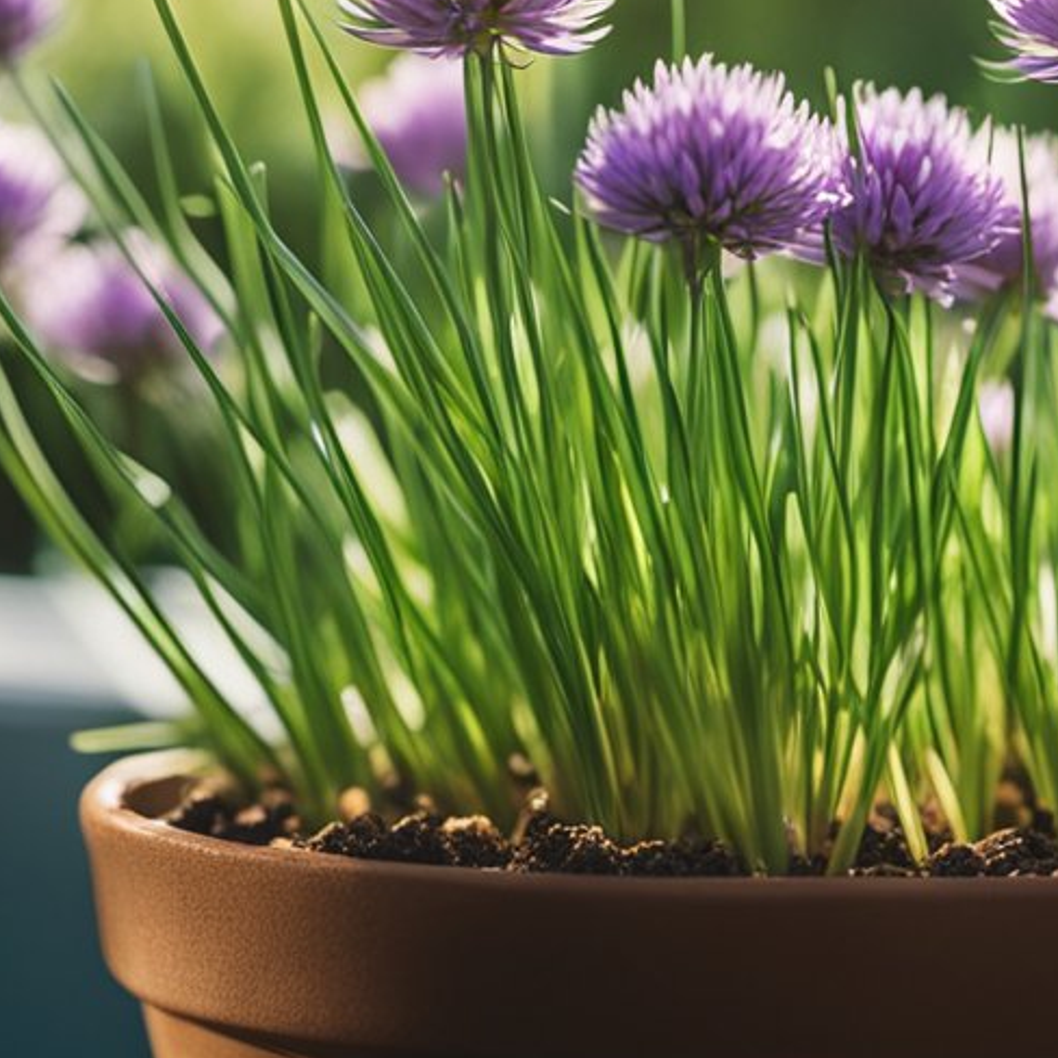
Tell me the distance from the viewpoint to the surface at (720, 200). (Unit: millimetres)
399 millimetres
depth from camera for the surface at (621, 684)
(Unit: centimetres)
44.0 centimetres
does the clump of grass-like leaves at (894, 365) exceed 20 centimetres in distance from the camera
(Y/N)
Y
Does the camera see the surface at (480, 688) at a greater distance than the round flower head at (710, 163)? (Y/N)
Y
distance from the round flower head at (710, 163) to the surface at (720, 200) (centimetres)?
0.4 centimetres
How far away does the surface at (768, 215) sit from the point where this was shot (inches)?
15.7 inches
